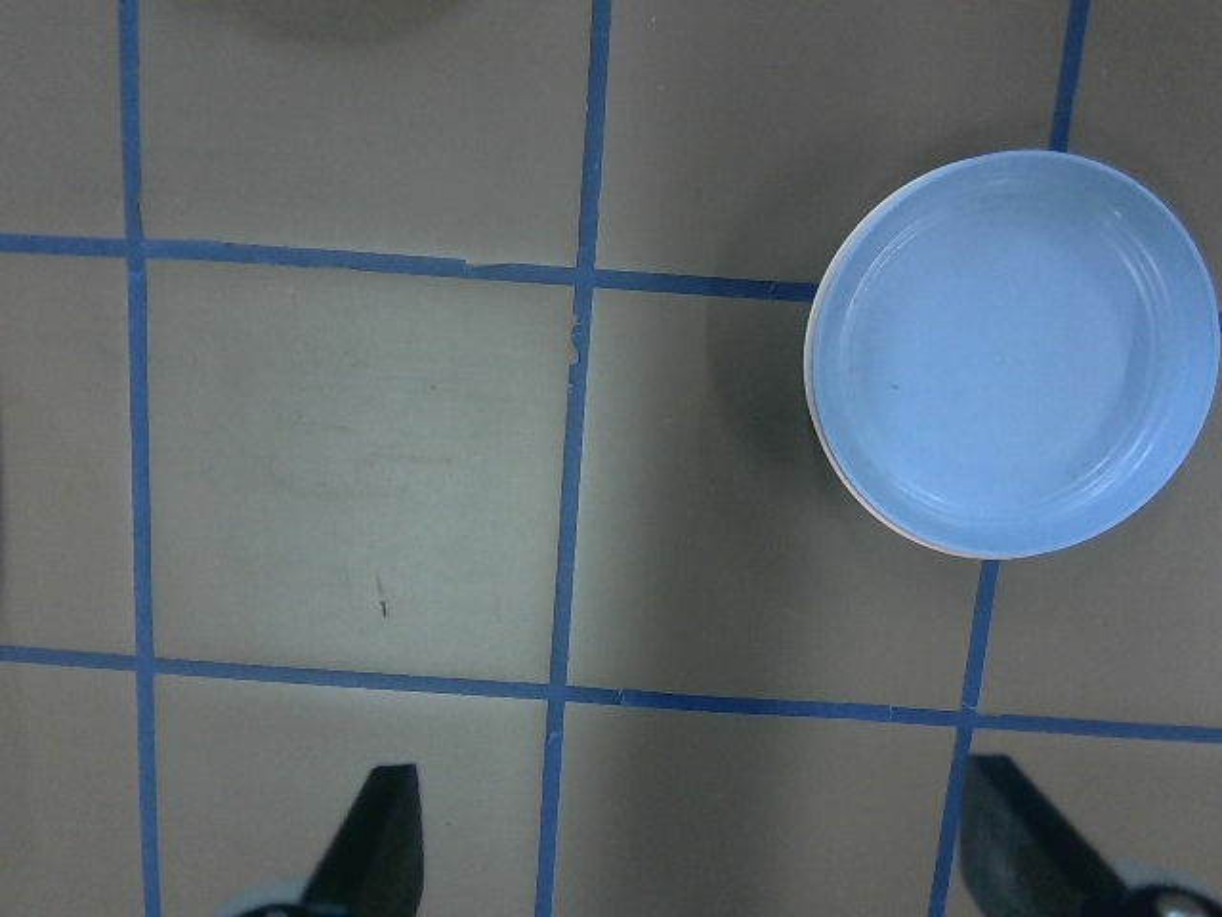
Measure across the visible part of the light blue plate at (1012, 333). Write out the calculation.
Actual size: about 20.9 cm
Edges: (1011, 151), (1011, 556)
Size in pixels = 556 - 151 = 405 px
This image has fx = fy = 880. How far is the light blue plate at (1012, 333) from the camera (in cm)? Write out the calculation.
Depth = focal length * actual size / size in pixels = 880 * 20.9 / 405 = 45.4 cm
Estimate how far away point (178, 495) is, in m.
0.504
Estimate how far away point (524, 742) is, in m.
0.531
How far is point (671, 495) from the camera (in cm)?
50.1
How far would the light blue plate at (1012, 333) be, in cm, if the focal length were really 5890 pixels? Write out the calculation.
Depth = focal length * actual size / size in pixels = 5890 * 20.9 / 405 = 304.0 cm
